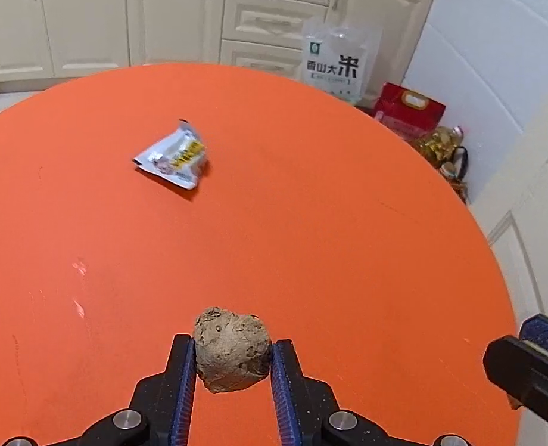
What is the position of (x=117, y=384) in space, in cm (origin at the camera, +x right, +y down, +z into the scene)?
(-8.7, 9.0, 18.4)

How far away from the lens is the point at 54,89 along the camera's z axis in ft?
1.214

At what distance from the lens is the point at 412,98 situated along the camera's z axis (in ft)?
3.980

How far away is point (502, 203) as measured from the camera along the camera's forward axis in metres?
0.731

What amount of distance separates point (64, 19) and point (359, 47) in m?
1.270

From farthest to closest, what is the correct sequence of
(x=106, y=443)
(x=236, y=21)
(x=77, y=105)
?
(x=236, y=21) → (x=77, y=105) → (x=106, y=443)

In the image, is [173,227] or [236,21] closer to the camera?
[173,227]

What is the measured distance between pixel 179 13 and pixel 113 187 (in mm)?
1389

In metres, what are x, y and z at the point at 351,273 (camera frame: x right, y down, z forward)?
(0.057, 0.036, 0.267)

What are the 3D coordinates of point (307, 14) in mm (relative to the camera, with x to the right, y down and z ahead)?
(154, -851, 1361)

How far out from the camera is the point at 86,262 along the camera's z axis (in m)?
0.232

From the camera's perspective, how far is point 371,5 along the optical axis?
4.294ft

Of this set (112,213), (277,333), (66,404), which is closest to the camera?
(66,404)

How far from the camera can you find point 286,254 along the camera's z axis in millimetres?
267

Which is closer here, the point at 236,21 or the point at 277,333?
the point at 277,333

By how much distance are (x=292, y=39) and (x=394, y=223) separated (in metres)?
1.374

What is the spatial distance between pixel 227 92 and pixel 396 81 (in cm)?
141.3

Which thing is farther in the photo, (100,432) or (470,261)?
(470,261)

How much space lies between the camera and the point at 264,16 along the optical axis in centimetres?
137.4

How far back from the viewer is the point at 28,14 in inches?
49.08

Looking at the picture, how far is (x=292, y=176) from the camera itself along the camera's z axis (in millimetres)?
323

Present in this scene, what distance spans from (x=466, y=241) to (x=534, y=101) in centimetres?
73.6

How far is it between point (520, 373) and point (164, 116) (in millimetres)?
354
